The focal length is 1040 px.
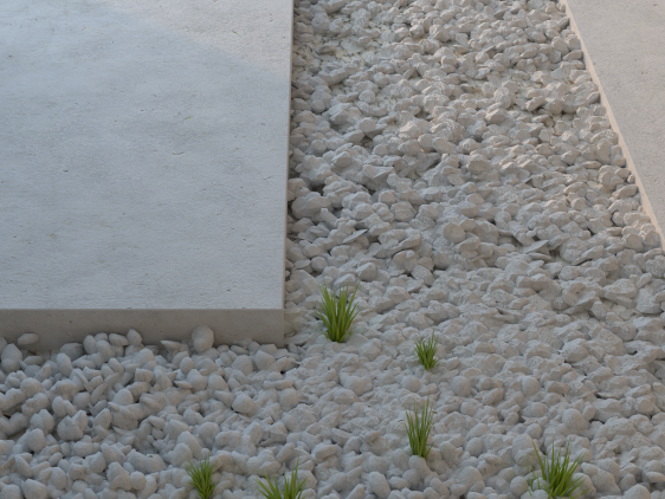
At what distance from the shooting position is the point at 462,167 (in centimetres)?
258

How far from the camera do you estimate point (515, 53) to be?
3.03 m

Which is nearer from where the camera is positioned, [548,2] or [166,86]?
[166,86]

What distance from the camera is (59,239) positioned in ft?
7.23

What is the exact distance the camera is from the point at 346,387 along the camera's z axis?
6.52 feet

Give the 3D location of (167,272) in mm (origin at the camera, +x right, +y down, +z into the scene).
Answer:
(-338, 47, 2125)

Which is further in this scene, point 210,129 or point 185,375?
point 210,129

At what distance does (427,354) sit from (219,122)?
0.89 metres

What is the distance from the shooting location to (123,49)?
2855 millimetres

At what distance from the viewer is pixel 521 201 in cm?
246

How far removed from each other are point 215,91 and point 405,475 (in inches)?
49.5

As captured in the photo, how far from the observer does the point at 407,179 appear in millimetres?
2539

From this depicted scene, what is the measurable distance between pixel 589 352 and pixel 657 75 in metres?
1.12

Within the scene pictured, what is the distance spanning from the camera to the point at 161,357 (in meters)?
2.05

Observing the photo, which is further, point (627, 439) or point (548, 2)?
point (548, 2)

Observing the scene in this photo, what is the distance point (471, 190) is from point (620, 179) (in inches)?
14.5

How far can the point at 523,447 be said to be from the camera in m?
1.84

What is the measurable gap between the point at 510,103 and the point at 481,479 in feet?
4.37

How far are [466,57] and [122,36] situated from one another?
98cm

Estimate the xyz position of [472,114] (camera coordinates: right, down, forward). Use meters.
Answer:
(0.37, -0.36, 2.77)

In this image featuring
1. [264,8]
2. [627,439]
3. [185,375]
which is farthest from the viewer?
[264,8]

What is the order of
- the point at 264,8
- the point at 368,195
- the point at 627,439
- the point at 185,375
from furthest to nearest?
the point at 264,8
the point at 368,195
the point at 185,375
the point at 627,439

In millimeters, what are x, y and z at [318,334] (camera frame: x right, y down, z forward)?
(-28, 170, 2097)
